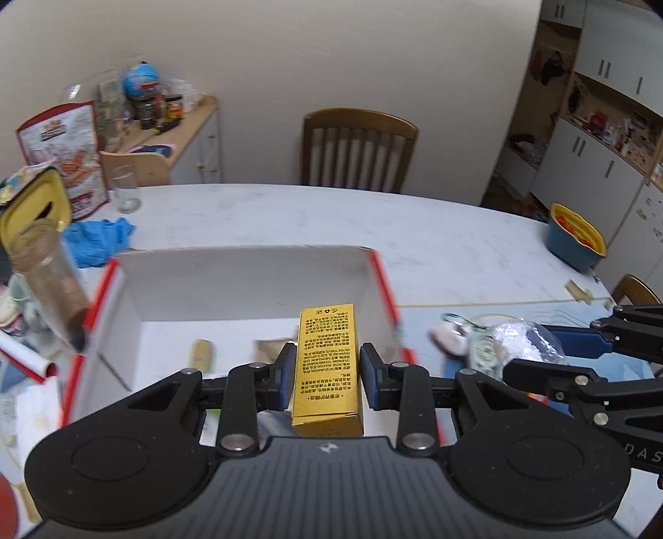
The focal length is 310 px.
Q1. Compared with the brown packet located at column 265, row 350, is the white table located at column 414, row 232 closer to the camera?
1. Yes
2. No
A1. 2

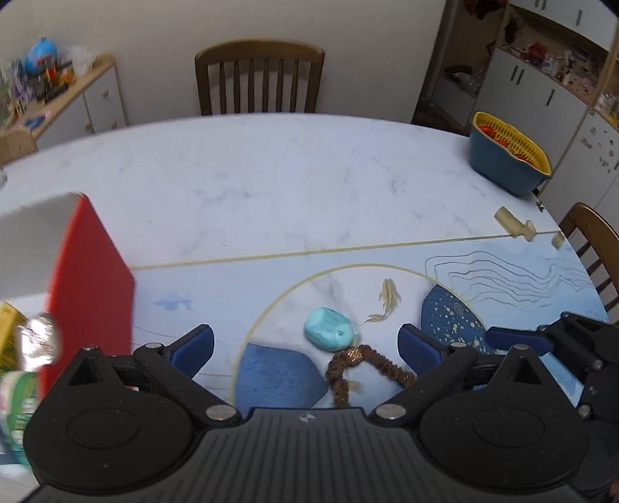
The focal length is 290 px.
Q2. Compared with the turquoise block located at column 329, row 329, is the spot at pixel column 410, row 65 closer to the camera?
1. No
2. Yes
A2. 1

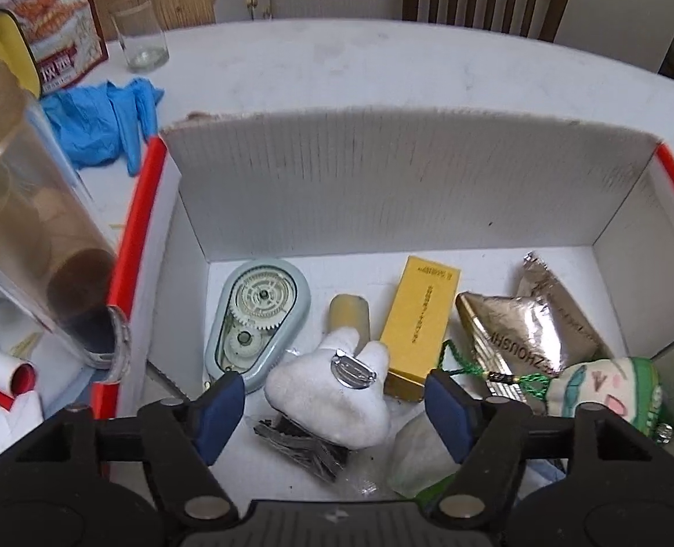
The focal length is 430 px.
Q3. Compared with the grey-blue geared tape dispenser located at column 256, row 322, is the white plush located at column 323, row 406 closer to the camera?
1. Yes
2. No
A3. 1

